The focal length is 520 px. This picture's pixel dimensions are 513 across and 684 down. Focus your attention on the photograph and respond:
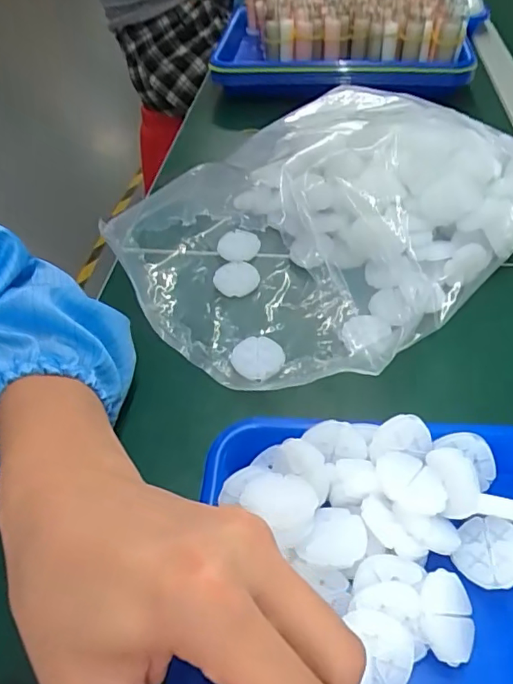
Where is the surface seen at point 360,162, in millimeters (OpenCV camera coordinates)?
(88, -152, 437)

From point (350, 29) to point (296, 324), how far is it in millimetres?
513

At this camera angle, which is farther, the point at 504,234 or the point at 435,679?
the point at 504,234

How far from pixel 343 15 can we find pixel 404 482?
645 millimetres

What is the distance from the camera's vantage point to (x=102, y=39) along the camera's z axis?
1.293m

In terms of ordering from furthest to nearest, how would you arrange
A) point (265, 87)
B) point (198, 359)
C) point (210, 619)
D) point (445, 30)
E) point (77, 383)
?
point (265, 87) → point (445, 30) → point (198, 359) → point (77, 383) → point (210, 619)

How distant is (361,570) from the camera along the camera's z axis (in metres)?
0.239

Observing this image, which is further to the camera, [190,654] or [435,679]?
[435,679]

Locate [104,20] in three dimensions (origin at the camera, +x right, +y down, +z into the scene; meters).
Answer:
(-0.365, -0.773, 1.242)

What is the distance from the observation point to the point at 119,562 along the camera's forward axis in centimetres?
16.0

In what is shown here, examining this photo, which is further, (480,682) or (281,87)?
(281,87)

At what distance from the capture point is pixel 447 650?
224mm

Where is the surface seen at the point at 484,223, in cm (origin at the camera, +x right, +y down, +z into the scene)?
(18.3, -9.5, 41.3)

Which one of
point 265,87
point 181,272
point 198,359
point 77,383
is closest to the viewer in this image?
point 77,383

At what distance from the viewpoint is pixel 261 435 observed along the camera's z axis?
304 mm

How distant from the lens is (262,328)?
0.400 m

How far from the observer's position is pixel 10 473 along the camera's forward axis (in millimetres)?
214

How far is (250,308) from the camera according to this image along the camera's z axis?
1.371ft

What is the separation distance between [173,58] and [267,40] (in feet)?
2.092

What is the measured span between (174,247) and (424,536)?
33.1 cm

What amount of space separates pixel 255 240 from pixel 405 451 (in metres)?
0.258

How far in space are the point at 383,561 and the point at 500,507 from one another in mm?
65

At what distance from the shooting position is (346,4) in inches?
27.16
